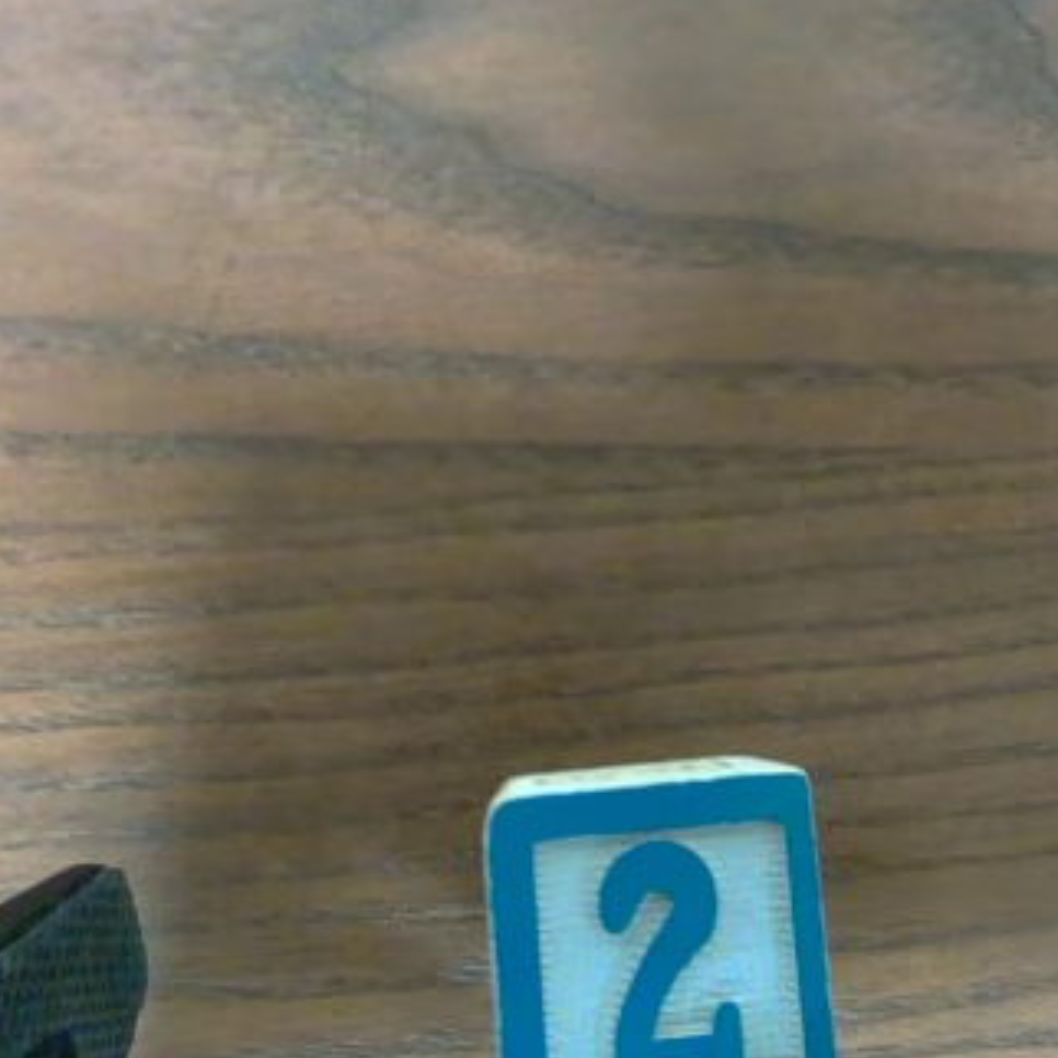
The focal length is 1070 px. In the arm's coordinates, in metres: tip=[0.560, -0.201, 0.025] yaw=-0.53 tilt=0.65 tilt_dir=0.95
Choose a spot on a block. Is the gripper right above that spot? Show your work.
Block: at (655, 908)
Where the gripper would land: (593, 929)
Error right in the picture ≈ 0.006 m
Error up in the picture ≈ 0.002 m
Picture right, in the arm's axes = (cos(yaw), sin(yaw)) = (cos(-0.53), sin(-0.53)) = (0.863, -0.506)
Picture up, in the arm's axes = (-sin(yaw), cos(yaw)) = (0.506, 0.863)
Move = error right × picture right + error up × picture up = 0.006 × (0.863, -0.506) + 0.002 × (0.506, 0.863) = (0.006, -0.001) m
Target = tip + move = (0.560, -0.201) + (0.006, -0.001) = (0.566, -0.202) m
Distance to move = √(0.006² + (-0.001)²) = 0.006 m
Lined up (within 0.02 m)? 0.006 < 0.02, so yes
